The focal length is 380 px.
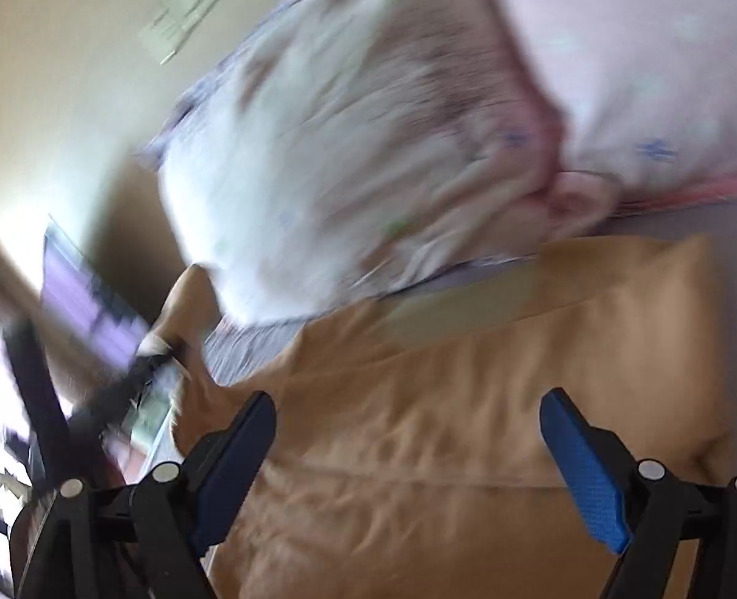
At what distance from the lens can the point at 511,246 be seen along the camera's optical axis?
293mm

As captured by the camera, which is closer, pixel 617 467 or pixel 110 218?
pixel 617 467

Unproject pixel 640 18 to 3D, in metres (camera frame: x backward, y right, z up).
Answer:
(-0.137, 0.165, 0.180)

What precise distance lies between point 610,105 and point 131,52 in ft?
2.178

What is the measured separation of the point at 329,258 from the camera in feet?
1.184

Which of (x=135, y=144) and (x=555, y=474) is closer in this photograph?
(x=555, y=474)

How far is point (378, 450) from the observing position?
261 millimetres

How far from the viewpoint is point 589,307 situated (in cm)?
22.4

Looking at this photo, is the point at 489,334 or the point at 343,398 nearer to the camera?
the point at 489,334

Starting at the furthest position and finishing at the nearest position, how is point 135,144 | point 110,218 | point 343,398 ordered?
point 110,218 → point 135,144 → point 343,398

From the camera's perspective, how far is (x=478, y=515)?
182mm

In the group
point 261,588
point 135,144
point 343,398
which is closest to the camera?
point 261,588

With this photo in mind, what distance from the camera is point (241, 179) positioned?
13.93 inches

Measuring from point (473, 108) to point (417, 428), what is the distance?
247 mm

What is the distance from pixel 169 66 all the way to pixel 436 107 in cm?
45.0

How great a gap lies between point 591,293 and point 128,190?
0.867 m

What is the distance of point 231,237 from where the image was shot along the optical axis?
40.3 centimetres

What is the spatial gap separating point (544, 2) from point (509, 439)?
30.1cm

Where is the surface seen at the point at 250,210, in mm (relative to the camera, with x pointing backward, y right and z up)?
(-368, -124, 91)

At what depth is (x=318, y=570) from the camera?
214mm

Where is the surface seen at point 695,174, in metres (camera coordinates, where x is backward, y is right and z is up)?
(-0.187, 0.240, 0.095)

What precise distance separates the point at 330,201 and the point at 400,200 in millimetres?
64

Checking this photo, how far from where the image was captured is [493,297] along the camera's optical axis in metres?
0.300
